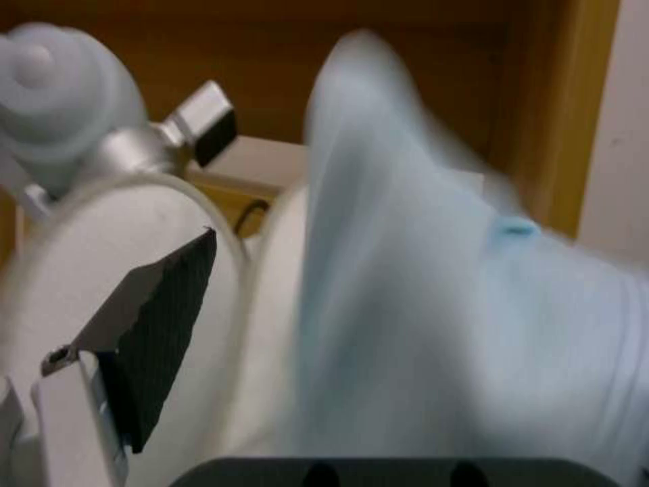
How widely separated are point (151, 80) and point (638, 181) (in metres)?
1.148

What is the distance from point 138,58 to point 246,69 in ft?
0.944

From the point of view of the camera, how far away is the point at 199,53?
720 mm

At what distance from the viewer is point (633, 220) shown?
2.487 ft

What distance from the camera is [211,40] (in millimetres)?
707

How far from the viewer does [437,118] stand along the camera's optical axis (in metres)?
0.595

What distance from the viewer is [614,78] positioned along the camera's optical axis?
0.739 meters

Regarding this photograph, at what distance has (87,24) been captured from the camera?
2.596ft

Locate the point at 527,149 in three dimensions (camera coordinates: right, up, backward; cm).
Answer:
(22.4, 7.7, -35.8)

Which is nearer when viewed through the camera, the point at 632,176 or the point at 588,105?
the point at 588,105

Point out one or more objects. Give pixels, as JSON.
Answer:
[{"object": "mask", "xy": [420, 285]}]

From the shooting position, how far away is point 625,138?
0.750 m

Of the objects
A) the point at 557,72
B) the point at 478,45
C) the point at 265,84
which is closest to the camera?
the point at 557,72

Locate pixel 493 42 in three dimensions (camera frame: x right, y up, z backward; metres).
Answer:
(0.279, 0.248, -0.535)

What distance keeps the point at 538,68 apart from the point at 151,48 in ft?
2.538

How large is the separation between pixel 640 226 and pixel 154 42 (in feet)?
3.841

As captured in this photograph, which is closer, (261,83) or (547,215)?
(547,215)

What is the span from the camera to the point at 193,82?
0.736 meters
